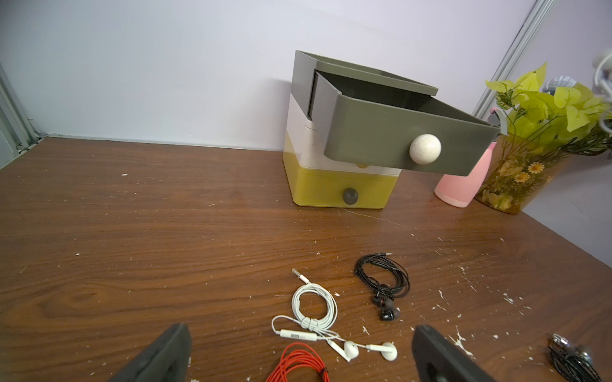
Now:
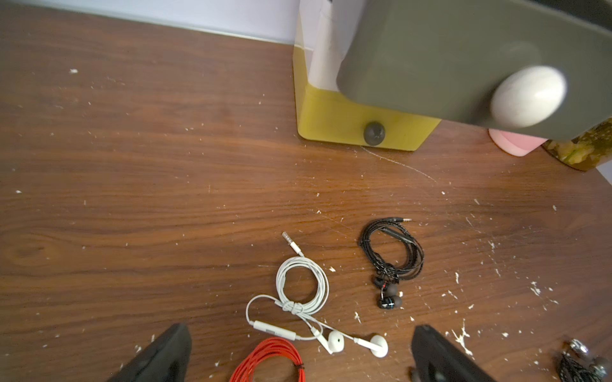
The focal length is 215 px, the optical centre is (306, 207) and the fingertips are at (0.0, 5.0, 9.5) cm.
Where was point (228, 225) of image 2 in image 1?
[247, 267]
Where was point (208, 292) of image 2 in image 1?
[235, 319]
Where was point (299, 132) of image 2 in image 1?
[294, 201]
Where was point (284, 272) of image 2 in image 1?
[298, 296]
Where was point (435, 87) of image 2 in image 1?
[377, 148]
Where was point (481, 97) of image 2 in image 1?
[404, 152]
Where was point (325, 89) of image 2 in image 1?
[312, 168]
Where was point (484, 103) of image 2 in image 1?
[406, 155]
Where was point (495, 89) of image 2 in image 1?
[409, 147]
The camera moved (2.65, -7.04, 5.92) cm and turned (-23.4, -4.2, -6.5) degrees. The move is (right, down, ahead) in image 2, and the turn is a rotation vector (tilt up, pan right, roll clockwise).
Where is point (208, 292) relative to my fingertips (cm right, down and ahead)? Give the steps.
In image 1: (235, 319)
Lens distortion: small
With the camera's turn undone = (235, 319) rotated by (23.4, 4.2, 6.5) degrees = (253, 215)
Shift in y = 215 - 292 = -77 px
Pixels from centre = 215 - 207 = 8 px
Depth = (focal length * move down - pixels from centre * move ahead) / shift = (215 * (-7.04) - 8 * 5.92) / (-77) = (-1513.6 - 47.36) / (-77) = -1560.96 / (-77) = 20.3 cm
Right of the camera ~ -9.2 cm
Down from the camera ~ 7.5 cm
Offset = (right, down, depth) - fingertips = (-9.2, 7.5, 20.3) - (0.0, 5.0, 9.5) = (-9.2, 2.5, 10.8) cm
Between the fingers? no
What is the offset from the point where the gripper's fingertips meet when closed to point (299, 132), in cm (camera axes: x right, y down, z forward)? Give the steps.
In image 1: (294, 201)
Lens distortion: small, but non-square pixels can throw off triangulation
Estimated depth ~ 31.0 cm
Right of the camera ~ -1.0 cm
Down from the camera ~ -10.1 cm
Offset = (right, down, depth) - fingertips = (-1.0, -10.1, 31.0) - (0.0, 5.0, 9.5) = (-1.0, -15.1, 21.5) cm
Between the fingers? no
